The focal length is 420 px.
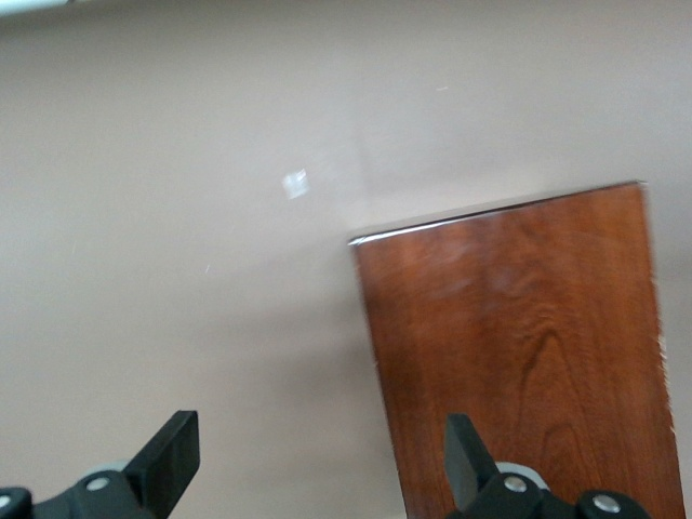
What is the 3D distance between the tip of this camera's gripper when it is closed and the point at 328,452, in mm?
485

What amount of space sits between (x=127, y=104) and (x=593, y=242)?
1.872 ft

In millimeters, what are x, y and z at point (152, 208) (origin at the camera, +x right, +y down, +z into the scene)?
(-265, -75, 562)

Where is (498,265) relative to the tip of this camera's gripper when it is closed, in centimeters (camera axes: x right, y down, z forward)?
(14.0, -6.1, 19.9)

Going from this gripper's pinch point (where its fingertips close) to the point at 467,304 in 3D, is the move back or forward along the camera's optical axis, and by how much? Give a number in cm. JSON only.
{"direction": "forward", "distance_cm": 20.2}

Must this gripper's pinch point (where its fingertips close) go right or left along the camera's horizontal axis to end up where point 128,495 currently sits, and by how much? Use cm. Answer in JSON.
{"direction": "left", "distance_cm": 4.6}

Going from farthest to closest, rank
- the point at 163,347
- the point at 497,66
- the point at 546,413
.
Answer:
the point at 163,347 → the point at 497,66 → the point at 546,413

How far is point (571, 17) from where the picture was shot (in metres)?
0.54

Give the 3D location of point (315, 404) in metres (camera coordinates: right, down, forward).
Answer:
(-0.048, 0.200, 0.594)

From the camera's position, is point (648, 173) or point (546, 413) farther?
point (648, 173)

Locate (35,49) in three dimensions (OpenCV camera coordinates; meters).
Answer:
(-0.407, -0.278, 0.539)

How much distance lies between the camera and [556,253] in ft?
1.19

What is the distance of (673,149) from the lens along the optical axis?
0.56m

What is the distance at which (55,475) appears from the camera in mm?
602

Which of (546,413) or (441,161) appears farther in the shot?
(441,161)

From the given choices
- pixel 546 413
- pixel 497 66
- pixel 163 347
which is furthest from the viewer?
pixel 163 347

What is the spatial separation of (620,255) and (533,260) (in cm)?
7.6

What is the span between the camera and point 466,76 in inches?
21.52

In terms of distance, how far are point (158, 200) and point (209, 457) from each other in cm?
37.1

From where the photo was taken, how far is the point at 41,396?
1.934ft

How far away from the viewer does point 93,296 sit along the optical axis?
575 millimetres

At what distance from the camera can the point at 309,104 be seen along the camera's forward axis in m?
0.55

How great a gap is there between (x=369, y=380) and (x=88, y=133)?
19.89 inches

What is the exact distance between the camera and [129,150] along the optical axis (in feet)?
1.82

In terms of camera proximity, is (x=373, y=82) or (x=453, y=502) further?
(x=373, y=82)

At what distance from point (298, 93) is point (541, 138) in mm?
327

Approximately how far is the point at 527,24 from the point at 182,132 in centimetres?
47.3
